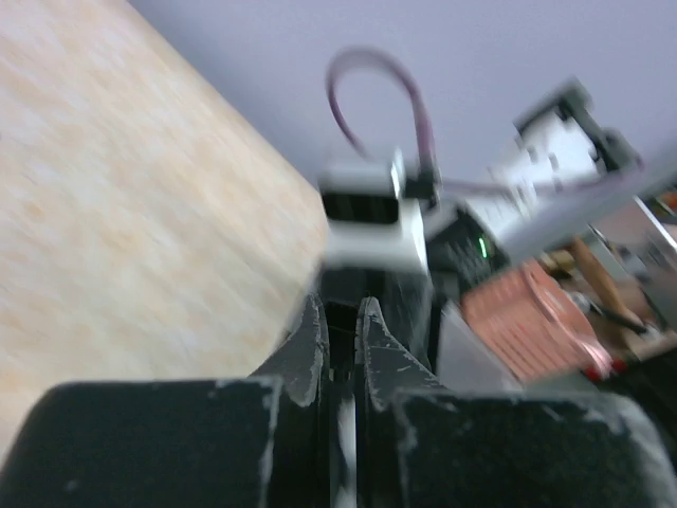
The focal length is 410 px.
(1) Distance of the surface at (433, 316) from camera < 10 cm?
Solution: no
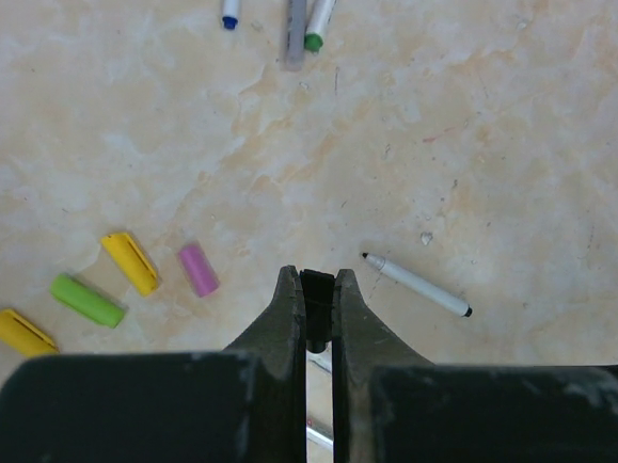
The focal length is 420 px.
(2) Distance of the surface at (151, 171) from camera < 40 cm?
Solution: yes
